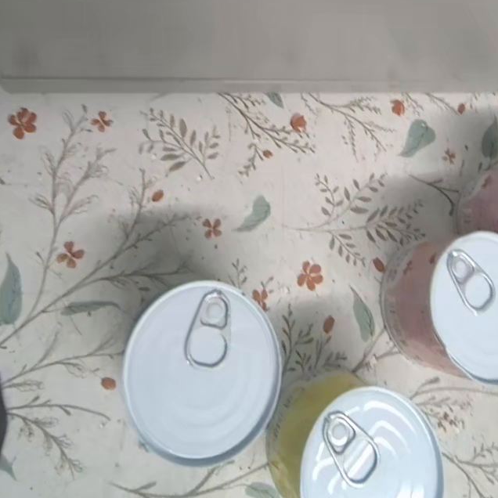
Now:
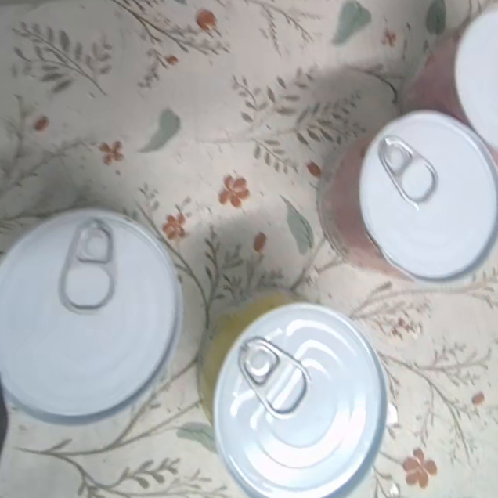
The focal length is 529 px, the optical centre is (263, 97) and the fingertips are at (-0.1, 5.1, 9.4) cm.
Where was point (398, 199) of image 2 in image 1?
[460, 305]
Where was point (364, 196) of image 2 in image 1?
[433, 299]
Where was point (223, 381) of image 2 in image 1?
[309, 446]
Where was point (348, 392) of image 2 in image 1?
[411, 472]
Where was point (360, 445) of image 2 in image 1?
out of view
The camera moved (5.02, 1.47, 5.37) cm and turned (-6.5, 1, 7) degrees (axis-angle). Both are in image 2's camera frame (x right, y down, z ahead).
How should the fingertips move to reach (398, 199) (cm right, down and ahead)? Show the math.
Match in image 1: (460, 305)
Lens distortion: small
Without the rotation = (460, 305) rotated by (6.5, -1, -7) degrees = (462, 214)
Shift in x = 462 - 398 = 64 px
Pixels from centre = 462 - 263 = 199 px
Depth = (focal length * move right - pixels from centre * move ahead) / shift = (529 * 5.02 - 199 * 5.37) / 64 = (2655.58 - 1068.63) / 64 = 1586.95 / 64 = 24.8 cm
Right of the camera ≈ 6.3 cm
Down from the camera ≈ 4.5 cm
From the fingertips = (right, down, depth) - fingertips = (6.3, 4.5, 24.8) - (-0.1, 5.1, 9.4) = (6.4, -0.6, 15.4) cm
Would closing now pinch that exact spot? no
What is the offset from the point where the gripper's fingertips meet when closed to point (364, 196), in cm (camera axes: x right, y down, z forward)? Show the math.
Match in image 1: (433, 299)
Lens distortion: small
Without the rotation = (433, 299) rotated by (6.5, -1, -7) degrees = (436, 212)
Shift in x = 436 - 364 = 72 px
Pixels from centre = 436 - 263 = 173 px
Depth = (focal length * move right - pixels from centre * move ahead) / shift = (529 * 5.02 - 173 * 5.37) / 72 = (2655.58 - 929.01) / 72 = 1726.57 / 72 = 24.0 cm
Right of the camera ≈ 4.6 cm
Down from the camera ≈ 4.2 cm
From the fingertips = (right, down, depth) - fingertips = (4.6, 4.2, 24.0) - (-0.1, 5.1, 9.4) = (4.7, -0.9, 14.6) cm
Would closing now pinch that exact spot? no
